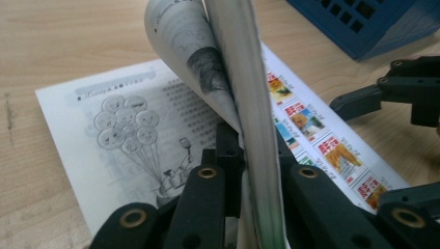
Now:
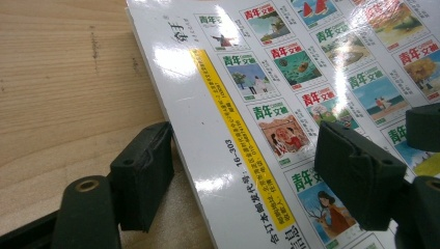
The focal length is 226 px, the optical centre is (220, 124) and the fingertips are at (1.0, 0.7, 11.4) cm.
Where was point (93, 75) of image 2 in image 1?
[8, 148]
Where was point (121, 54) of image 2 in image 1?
[40, 121]
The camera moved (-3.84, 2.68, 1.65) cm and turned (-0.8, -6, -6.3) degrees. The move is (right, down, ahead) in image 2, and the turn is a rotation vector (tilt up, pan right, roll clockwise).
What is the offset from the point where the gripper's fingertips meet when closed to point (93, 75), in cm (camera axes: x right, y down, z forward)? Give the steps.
In image 1: (8, 148)
Lens distortion: small
With the camera's turn undone = (8, 148) rotated by (0.8, 6, 6.3) degrees = (48, 123)
Parallax in y = 123 − 75 = 48 px
Pixels from centre = 123 − 124 = -1 px
Depth = (focal length × move down − pixels from centre × move ahead) ÷ parallax = (226 × 2.68 − (-1) × 1.65) ÷ 48 = (605.68 − (-1.65)) ÷ 48 = 607.33 ÷ 48 = 12.7 cm
Right of the camera = (x − centre x) × depth ÷ focal length = (93 − 220) × 12.7 ÷ 226 = -7.1 cm
Down from the camera = (y − centre y) × depth ÷ focal length = (75 − 124) × 12.7 ÷ 226 = -2.8 cm
Offset = (right, down, depth) − fingertips = (-7.1, -2.8, 12.7) − (1.0, 0.7, 11.4) = (-8.1, -3.5, 1.3) cm
Between the fingers? no
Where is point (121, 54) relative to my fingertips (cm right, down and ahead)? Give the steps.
In image 1: (40, 121)
Lens distortion: small
With the camera's turn undone = (40, 121) rotated by (0.8, 6, 6.3) degrees = (77, 101)
Parallax in y = 101 − 54 = 47 px
Pixels from centre = 101 − 124 = -23 px
Depth = (focal length × move down − pixels from centre × move ahead) ÷ parallax = (226 × 2.68 − (-23) × 1.65) ÷ 47 = (605.68 − (-37.95)) ÷ 47 = 643.63 ÷ 47 = 13.7 cm
Right of the camera = (x − centre x) × depth ÷ focal length = (121 − 220) × 13.7 ÷ 226 = -6.0 cm
Down from the camera = (y − centre y) × depth ÷ focal length = (54 − 124) × 13.7 ÷ 226 = -4.2 cm
Offset = (right, down, depth) − fingertips = (-6.0, -4.2, 13.7) − (1.0, 0.7, 11.4) = (-7.0, -4.9, 2.3) cm
Between the fingers? no
